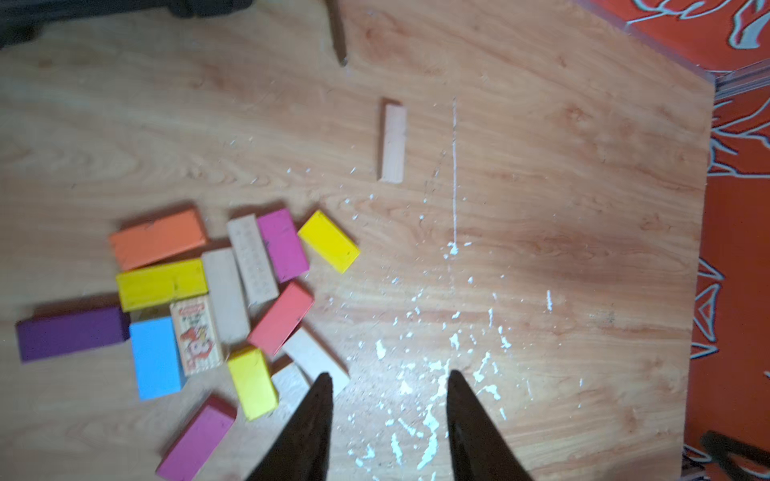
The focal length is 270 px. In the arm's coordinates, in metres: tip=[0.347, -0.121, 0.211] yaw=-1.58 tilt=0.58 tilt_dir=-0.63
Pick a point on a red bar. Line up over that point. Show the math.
Red bar: pixel (281, 318)
Going straight down, the gripper lands at: (322, 284)
Offset right in the picture ≈ -0.040 m
Offset up in the picture ≈ -0.025 m
Picture right, in the arm's axes = (cos(yaw), sin(yaw)) = (cos(-1.58), sin(-1.58)) = (-0.009, -1.000)
Picture up, in the arm's axes = (-sin(yaw), cos(yaw)) = (1.000, -0.009)
Move = offset right × picture right + offset up × picture up = -0.040 × (-0.009, -1.000) + (-0.025) × (1.000, -0.009) = (-0.025, 0.040) m
New position = tip + move = (0.347, -0.121) + (-0.025, 0.040) = (0.322, -0.081) m
Distance to move = √((-0.025)² + 0.040²) = 0.047 m
Lined up before moving (within 0.02 m)? 0.047 ≥ 0.02, so no
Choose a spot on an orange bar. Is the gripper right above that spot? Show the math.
Orange bar: pixel (157, 237)
Going straight down, the gripper lands at: (322, 284)
Offset right in the picture ≈ -0.134 m
Offset up in the picture ≈ 0.048 m
Picture right, in the arm's axes = (cos(yaw), sin(yaw)) = (cos(-1.58), sin(-1.58)) = (-0.009, -1.000)
Picture up, in the arm's axes = (-sin(yaw), cos(yaw)) = (1.000, -0.009)
Move = offset right × picture right + offset up × picture up = -0.134 × (-0.009, -1.000) + 0.048 × (1.000, -0.009) = (0.049, 0.134) m
New position = tip + move = (0.347, -0.121) + (0.049, 0.134) = (0.396, 0.013) m
Distance to move = √(0.049² + 0.134²) = 0.143 m
Lined up (within 0.02 m)? 0.143 ≥ 0.02, so no
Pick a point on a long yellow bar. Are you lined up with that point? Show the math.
Long yellow bar: pixel (162, 283)
Going straight down, the gripper lands at: (322, 284)
Offset right in the picture ≈ -0.132 m
Offset up in the picture ≈ 0.012 m
Picture right, in the arm's axes = (cos(yaw), sin(yaw)) = (cos(-1.58), sin(-1.58)) = (-0.009, -1.000)
Picture up, in the arm's axes = (-sin(yaw), cos(yaw)) = (1.000, -0.009)
Move = offset right × picture right + offset up × picture up = -0.132 × (-0.009, -1.000) + 0.012 × (1.000, -0.009) = (0.013, 0.132) m
New position = tip + move = (0.347, -0.121) + (0.013, 0.132) = (0.360, 0.011) m
Distance to move = √(0.013² + 0.132²) = 0.133 m
Lined up (within 0.02 m)? 0.133 ≥ 0.02, so no
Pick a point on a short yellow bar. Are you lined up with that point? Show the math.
Short yellow bar: pixel (330, 242)
Going straight down, the gripper lands at: (322, 284)
Offset right in the picture ≈ 0.007 m
Offset up in the picture ≈ 0.042 m
Picture right, in the arm's axes = (cos(yaw), sin(yaw)) = (cos(-1.58), sin(-1.58)) = (-0.009, -1.000)
Picture up, in the arm's axes = (-sin(yaw), cos(yaw)) = (1.000, -0.009)
Move = offset right × picture right + offset up × picture up = 0.007 × (-0.009, -1.000) + 0.042 × (1.000, -0.009) = (0.042, -0.007) m
New position = tip + move = (0.347, -0.121) + (0.042, -0.007) = (0.389, -0.128) m
Distance to move = √(0.042² + (-0.007)²) = 0.043 m
Lined up (within 0.02 m)? 0.043 ≥ 0.02, so no
